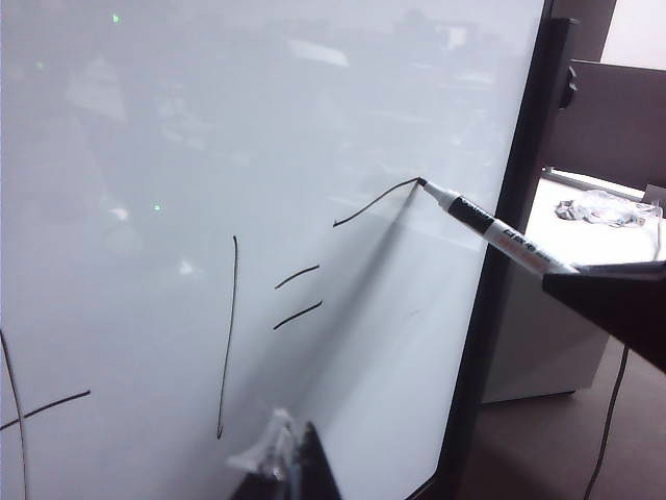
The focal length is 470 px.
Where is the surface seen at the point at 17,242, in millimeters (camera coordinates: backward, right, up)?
(-171, -117, 3)

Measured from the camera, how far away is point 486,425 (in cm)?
157.8

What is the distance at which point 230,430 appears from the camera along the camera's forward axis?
0.286 metres

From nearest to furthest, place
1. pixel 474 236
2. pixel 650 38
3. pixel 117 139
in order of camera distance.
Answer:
pixel 117 139 → pixel 474 236 → pixel 650 38

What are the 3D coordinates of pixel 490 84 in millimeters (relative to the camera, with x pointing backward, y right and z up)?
(-347, 109, 122)

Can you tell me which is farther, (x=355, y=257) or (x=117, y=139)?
(x=355, y=257)

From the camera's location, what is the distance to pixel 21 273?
0.579ft

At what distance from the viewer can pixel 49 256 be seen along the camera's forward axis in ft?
0.593

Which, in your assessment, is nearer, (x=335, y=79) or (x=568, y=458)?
(x=335, y=79)

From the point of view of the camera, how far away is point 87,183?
181 millimetres

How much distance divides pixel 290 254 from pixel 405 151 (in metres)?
0.104

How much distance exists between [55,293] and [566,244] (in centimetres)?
102.6

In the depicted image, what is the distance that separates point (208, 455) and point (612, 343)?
2.189 m

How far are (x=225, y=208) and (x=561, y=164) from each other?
1.513 metres

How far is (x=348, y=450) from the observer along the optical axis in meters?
0.394

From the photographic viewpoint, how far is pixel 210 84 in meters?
0.200

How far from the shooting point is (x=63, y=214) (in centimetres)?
17.9

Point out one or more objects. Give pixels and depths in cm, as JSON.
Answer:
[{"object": "white table", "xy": [567, 238], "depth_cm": 105.3}]
